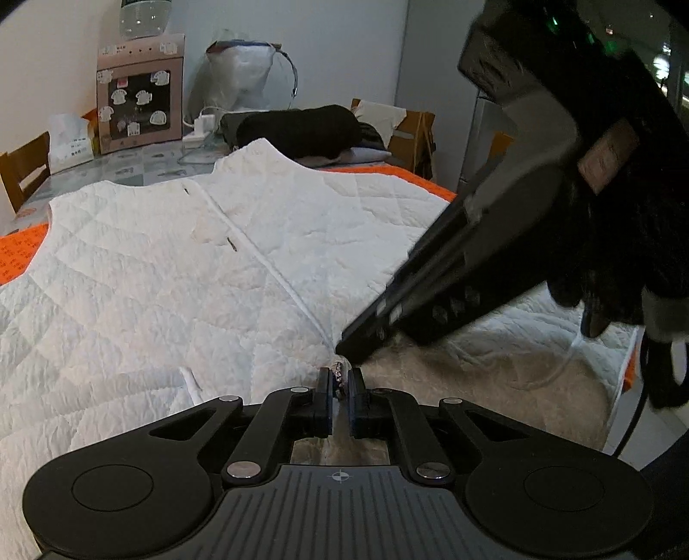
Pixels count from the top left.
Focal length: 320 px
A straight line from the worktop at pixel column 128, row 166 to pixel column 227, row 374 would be 0.676 m long.
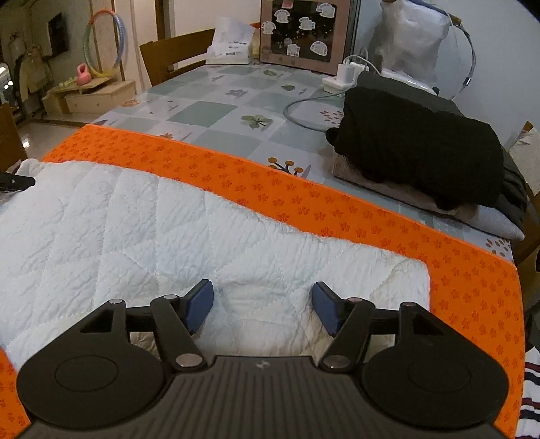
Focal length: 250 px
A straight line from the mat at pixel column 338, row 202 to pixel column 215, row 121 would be 0.251 m long.
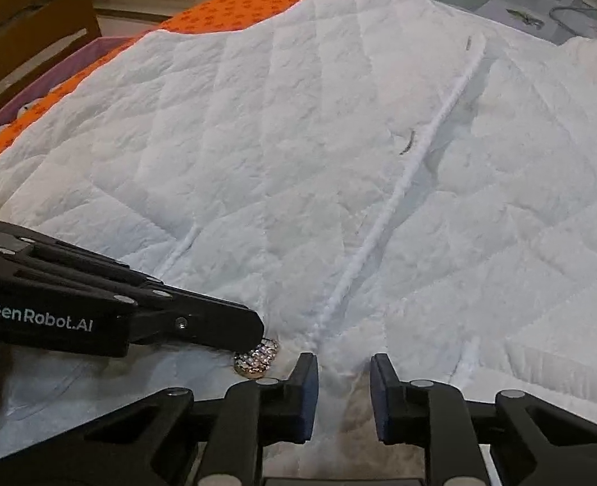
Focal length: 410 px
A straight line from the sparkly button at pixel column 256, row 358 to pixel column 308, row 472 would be 0.053 m long.
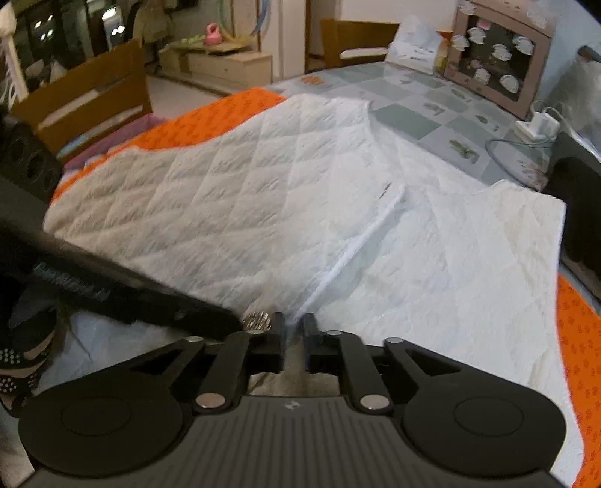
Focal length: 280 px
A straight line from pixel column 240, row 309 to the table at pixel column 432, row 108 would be 0.499 m long.
